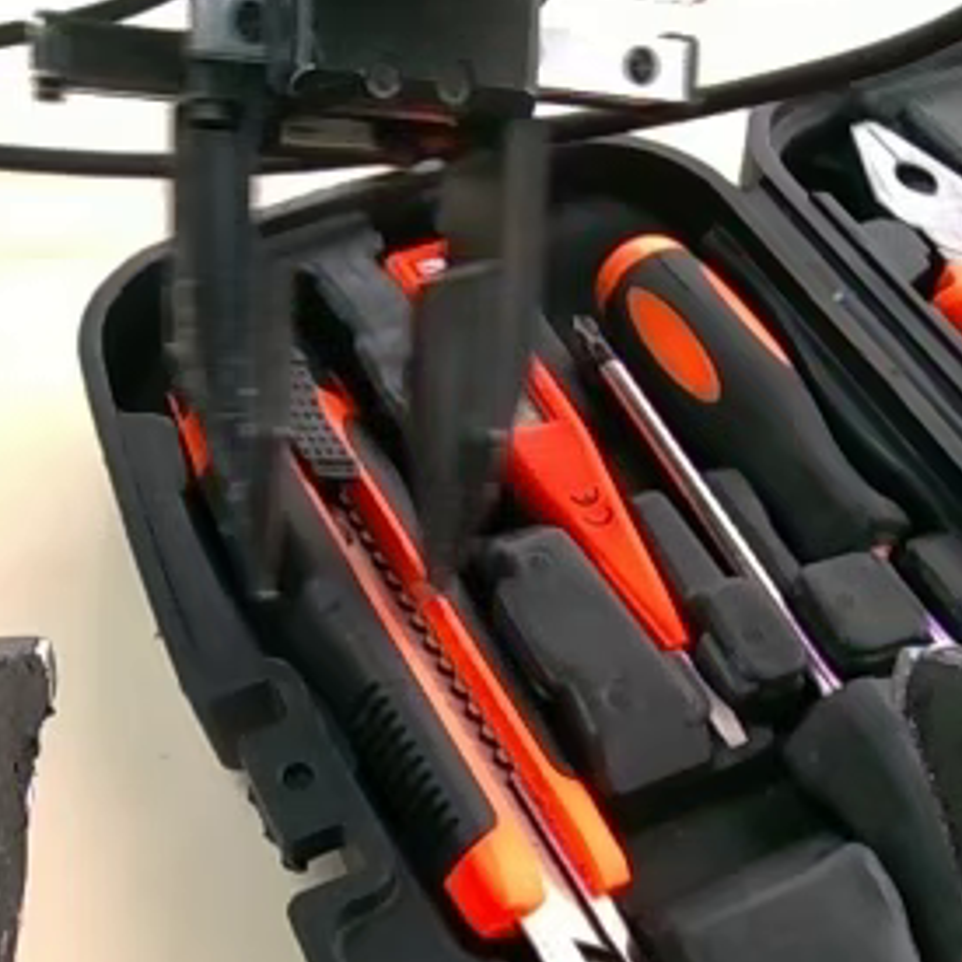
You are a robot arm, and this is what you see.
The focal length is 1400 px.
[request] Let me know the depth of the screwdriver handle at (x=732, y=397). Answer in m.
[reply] around 0.256 metres
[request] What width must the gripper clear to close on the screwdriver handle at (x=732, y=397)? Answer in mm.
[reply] around 23 millimetres
